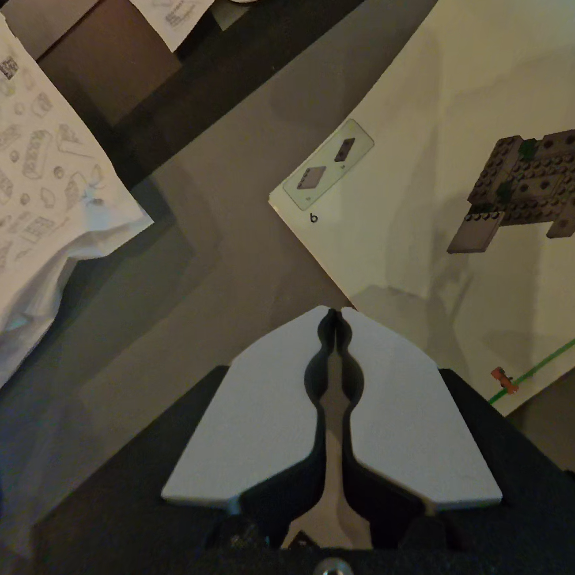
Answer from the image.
How far is the surface at 258,346 located from the surface at 380,248?
A) 11.2 centimeters B) 7.2 centimeters C) 17.7 centimeters D) 27.8 centimeters
A

What's the z-distance of the surface at 535,80 from the camera?
A) 3.3 centimeters B) 16.1 centimeters C) 1.5 centimeters D) 7.3 centimeters
B

Depth to the surface at 380,248, please.
A) 36.6 centimeters B) 19.2 centimeters
B

the camera and the surface at 477,477 less than 3 centimeters apart?
A) Yes B) No
B

Give the depth of the surface at 493,374 relative to the camera.
A) 15.8 centimeters B) 3.3 centimeters C) 7.2 centimeters
A

Give the depth of the surface at 135,211 relative to the camera.
A) 31.6 centimeters B) 22.5 centimeters
B

Give the depth of the surface at 283,10 relative to the camera.
A) 24.5 centimeters B) 13.3 centimeters
A

From this vantage point, how far off is the surface at 258,346?
A) 3.2 centimeters B) 18.7 centimeters C) 10.4 centimeters D) 5.8 centimeters
C

